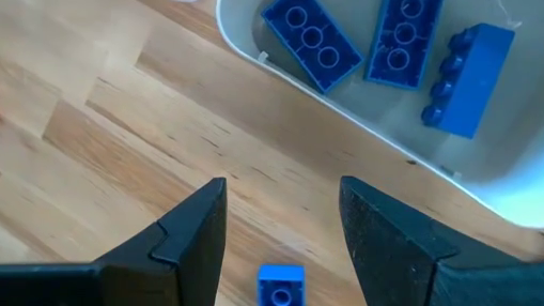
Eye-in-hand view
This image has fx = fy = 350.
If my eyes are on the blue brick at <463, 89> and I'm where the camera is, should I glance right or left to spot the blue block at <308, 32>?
left
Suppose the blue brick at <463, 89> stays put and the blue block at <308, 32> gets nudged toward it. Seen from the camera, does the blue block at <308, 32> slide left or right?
right
